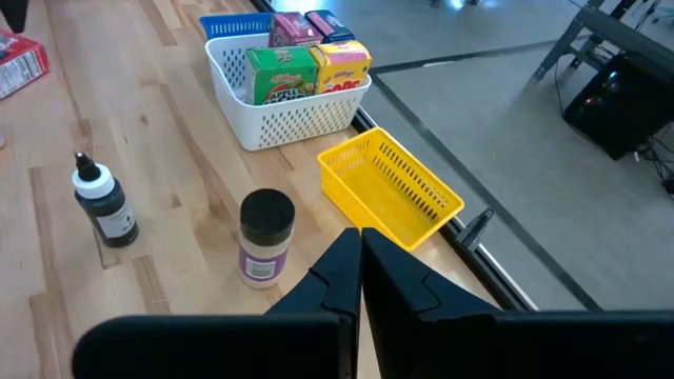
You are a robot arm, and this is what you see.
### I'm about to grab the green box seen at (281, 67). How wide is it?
~8 cm

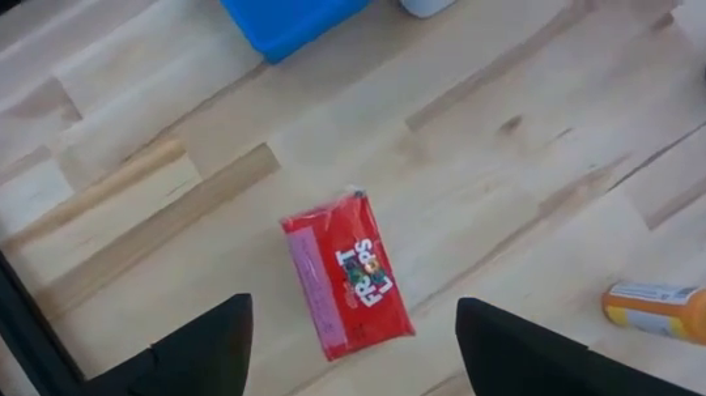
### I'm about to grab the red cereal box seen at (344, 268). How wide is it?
~4 cm

